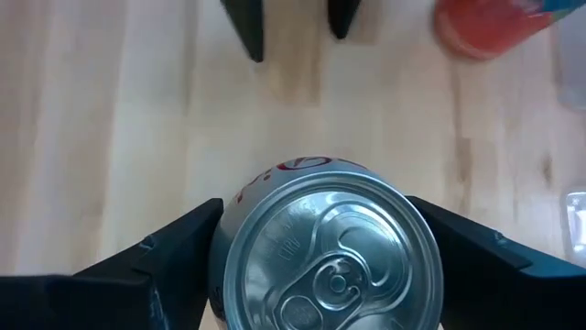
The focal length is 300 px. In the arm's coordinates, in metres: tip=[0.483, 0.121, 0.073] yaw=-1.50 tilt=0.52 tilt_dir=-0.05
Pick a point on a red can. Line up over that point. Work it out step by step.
Red can: at (481, 26)
Going straight down, the gripper lands at: (319, 215)
Gap right in the picture ≈ 0.116 m
Gap up in the picture ≈ 0.118 m
Picture right, in the arm's axes = (cos(yaw), sin(yaw)) = (cos(-1.50), sin(-1.50)) = (0.071, -0.997)
Picture up, in the arm's axes = (-sin(yaw), cos(yaw)) = (0.997, 0.071)
Move = gap right × picture right + gap up × picture up = 0.116 × (0.071, -0.997) + 0.118 × (0.997, 0.071) = (0.126, -0.107) m
New position = tip + move = (0.483, 0.121) + (0.126, -0.107) = (0.609, 0.014) m
Length of the move = √(0.126² + (-0.107)²) = 0.165 m
Already lined up (within 0.02 m)? 0.165 ≥ 0.02, so no
